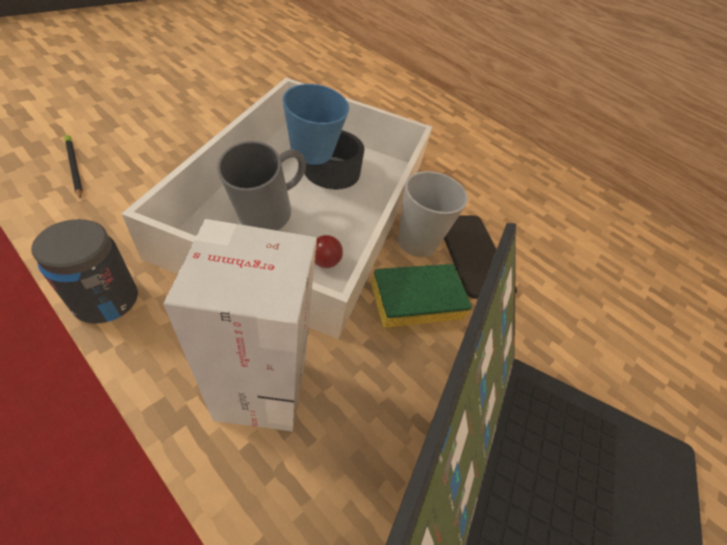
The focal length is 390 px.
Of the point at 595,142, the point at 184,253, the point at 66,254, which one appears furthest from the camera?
the point at 595,142

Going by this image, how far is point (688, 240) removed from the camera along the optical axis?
0.675m

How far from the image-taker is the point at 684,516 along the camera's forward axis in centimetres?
37.5

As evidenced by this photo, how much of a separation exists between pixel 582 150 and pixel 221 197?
0.654 m

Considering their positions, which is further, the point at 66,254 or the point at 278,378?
the point at 66,254

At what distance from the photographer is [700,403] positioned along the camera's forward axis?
1.545 ft

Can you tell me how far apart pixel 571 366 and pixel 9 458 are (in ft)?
3.704

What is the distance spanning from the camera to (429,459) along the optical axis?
207 millimetres

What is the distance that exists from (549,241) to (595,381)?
23.4cm

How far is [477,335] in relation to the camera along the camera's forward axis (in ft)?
0.861

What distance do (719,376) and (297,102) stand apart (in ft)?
2.165

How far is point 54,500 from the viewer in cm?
82.2

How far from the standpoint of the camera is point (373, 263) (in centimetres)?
52.7

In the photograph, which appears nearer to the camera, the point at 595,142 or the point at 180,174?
the point at 180,174

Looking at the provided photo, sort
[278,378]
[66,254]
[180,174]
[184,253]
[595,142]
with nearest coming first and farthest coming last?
[278,378], [66,254], [184,253], [180,174], [595,142]

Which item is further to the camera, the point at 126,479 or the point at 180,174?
the point at 126,479

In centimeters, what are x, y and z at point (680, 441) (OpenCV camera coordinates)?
(34.1, 18.2, 42.2)

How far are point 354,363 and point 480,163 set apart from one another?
1.564ft

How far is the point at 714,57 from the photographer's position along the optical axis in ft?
1.835

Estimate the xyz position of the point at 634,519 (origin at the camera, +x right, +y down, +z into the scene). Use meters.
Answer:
(0.253, 0.230, 0.366)

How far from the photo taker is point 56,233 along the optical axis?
0.361 meters

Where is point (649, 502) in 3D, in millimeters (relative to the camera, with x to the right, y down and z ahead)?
(275, 221, 377)

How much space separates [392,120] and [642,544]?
60.5cm
